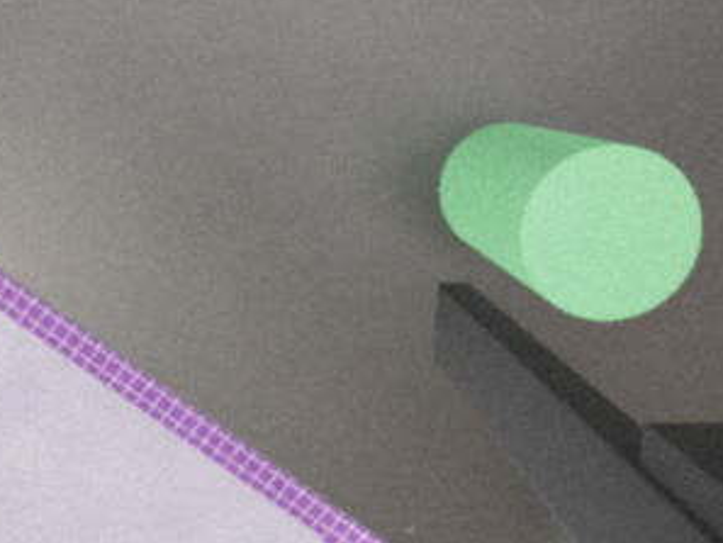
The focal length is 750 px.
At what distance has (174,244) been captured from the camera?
298mm

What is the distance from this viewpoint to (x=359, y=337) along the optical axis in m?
0.324

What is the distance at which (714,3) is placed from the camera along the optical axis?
0.313 m

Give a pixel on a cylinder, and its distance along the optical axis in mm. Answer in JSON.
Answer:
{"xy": [575, 217], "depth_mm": 240}

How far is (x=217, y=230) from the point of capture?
0.984 ft

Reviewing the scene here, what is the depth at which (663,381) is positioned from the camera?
1.159 ft

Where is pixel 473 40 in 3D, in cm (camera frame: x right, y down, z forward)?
(4.2, -9.1, 29.9)

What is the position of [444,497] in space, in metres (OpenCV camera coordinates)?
(0.031, 0.093, 0.350)

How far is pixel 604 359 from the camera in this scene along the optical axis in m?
0.346

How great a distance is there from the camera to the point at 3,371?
0.922m

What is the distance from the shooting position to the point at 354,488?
13.45 inches
